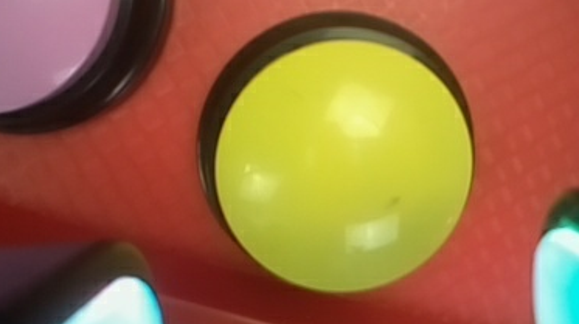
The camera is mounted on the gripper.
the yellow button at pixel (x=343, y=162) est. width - 2.7 in
